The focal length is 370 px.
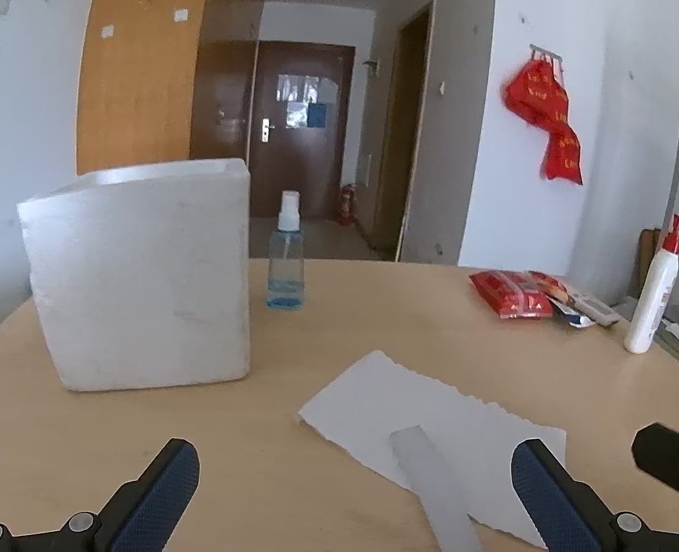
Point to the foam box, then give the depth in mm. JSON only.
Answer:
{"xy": [139, 281], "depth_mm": 230}

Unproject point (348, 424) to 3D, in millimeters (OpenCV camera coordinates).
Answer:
(6, 102, 244)

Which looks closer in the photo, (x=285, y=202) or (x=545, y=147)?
(x=285, y=202)

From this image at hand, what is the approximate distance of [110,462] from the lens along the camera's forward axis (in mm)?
186

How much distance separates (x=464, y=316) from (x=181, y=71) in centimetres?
155.8

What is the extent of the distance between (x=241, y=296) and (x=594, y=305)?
516 millimetres

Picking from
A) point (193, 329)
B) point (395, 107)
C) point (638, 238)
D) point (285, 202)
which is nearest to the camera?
point (193, 329)

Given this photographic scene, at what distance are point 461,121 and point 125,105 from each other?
1.583 meters

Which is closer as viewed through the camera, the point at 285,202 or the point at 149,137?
the point at 285,202

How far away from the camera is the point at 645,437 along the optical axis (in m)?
0.090

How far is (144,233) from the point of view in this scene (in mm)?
220

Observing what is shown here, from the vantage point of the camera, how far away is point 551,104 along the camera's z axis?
136.6 cm

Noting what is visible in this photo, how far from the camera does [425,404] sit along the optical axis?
272 millimetres

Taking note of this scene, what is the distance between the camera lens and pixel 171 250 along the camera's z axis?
0.230m

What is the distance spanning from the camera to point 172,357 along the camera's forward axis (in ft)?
0.846

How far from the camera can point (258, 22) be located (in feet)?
10.173

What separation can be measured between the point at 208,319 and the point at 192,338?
0.020m

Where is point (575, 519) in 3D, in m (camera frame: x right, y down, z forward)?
(0.053, 0.052, 0.057)
